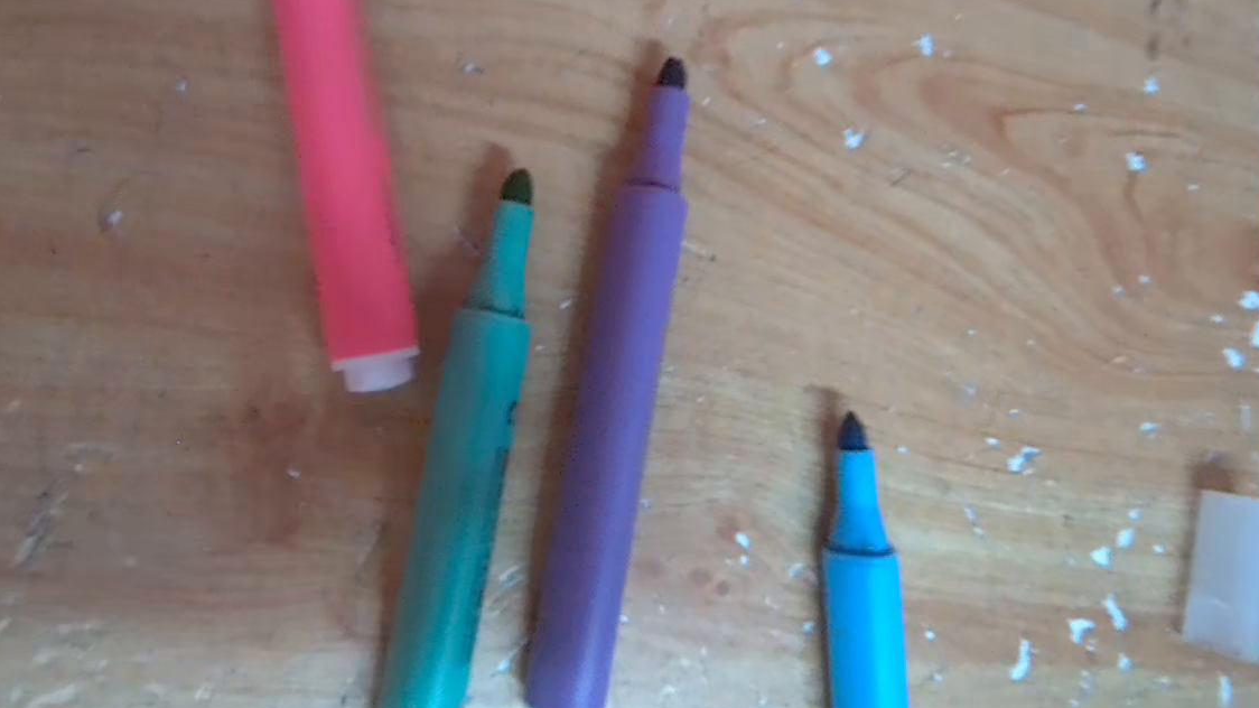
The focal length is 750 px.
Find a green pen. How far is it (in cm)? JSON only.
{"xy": [485, 356], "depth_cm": 13.4}
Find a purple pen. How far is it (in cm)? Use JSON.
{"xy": [642, 249], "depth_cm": 14.1}
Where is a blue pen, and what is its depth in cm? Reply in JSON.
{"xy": [866, 632], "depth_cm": 15.3}
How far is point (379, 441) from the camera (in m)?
0.142
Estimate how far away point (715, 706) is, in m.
0.158
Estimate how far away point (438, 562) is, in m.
0.133
